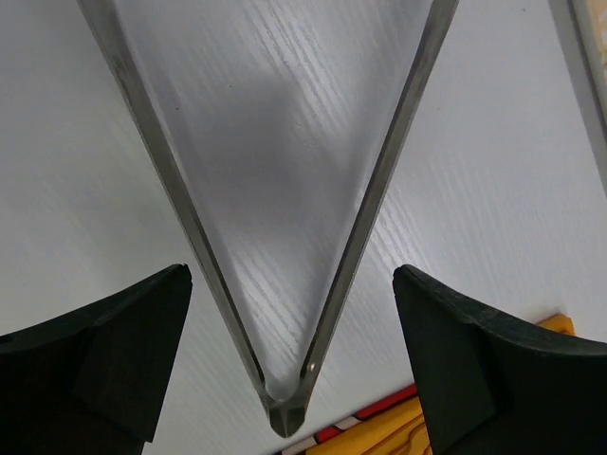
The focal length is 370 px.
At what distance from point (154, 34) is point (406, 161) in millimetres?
122

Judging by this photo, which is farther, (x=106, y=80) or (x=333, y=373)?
(x=333, y=373)

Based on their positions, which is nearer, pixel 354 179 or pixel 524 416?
pixel 524 416

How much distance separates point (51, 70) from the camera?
15.0 cm

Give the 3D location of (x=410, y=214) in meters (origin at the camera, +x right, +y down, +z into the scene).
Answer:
(0.052, -0.009, 0.184)

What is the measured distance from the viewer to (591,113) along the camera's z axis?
0.175 metres

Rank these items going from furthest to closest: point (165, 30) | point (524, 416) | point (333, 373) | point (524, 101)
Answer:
point (333, 373) > point (524, 101) > point (165, 30) > point (524, 416)

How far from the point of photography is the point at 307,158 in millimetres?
171

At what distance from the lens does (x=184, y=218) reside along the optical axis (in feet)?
0.571

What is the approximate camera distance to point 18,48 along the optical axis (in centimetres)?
14.7

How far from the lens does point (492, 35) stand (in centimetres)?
16.1

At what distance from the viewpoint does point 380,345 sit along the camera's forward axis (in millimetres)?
208

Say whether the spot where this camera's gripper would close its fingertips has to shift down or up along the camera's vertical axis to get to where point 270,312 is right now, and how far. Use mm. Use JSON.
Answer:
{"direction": "down", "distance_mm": 25}

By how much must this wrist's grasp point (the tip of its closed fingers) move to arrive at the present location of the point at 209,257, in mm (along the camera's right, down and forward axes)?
(-42, -4, 32)

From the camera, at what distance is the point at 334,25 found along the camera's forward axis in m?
0.154

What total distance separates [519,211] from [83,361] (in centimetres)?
19.6

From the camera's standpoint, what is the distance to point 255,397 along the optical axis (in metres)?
0.211

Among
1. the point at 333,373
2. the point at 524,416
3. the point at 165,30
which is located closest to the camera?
the point at 524,416

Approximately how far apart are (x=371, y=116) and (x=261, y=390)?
0.158m

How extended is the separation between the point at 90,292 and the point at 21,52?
0.107 metres

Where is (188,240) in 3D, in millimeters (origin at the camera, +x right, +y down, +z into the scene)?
(-57, 4, 178)

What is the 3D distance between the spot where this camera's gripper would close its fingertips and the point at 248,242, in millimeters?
40

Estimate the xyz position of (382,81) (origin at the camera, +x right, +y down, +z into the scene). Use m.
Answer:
(0.034, -0.067, 0.163)

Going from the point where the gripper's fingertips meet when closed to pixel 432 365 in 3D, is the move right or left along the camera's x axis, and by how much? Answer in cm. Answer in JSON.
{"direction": "right", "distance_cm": 4.3}

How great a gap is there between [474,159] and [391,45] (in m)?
0.067

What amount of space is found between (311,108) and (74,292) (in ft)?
0.475
